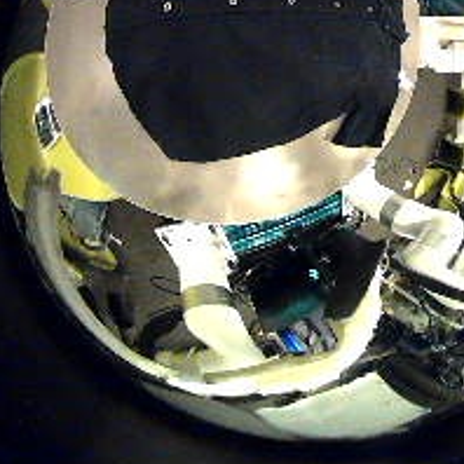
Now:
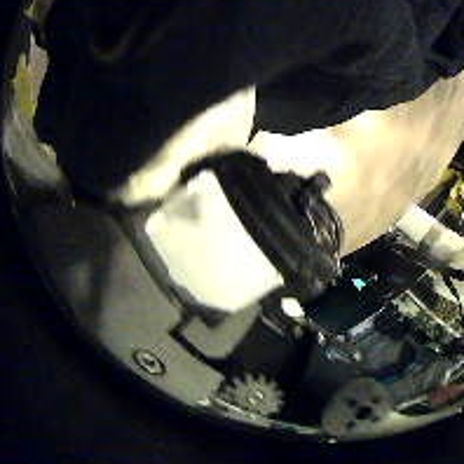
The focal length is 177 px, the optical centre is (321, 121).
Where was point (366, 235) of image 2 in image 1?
[295, 195]
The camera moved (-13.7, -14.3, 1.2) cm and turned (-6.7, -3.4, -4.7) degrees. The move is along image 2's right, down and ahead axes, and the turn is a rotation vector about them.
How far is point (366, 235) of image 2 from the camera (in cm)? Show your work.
Same point in image 1: (295, 195)
Lens distortion: too large to triangulate
Depth by eye: about 33.0 cm
